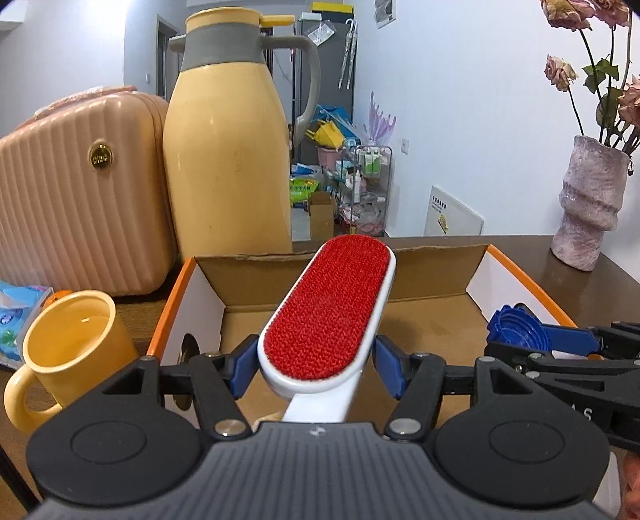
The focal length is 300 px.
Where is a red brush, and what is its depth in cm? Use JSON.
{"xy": [314, 345], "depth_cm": 13.1}
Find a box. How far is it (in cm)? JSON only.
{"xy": [321, 201], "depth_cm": 208.0}
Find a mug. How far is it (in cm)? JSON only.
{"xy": [79, 342], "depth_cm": 20.1}
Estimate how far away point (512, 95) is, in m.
0.73
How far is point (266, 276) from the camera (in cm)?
29.1
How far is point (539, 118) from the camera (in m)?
0.64
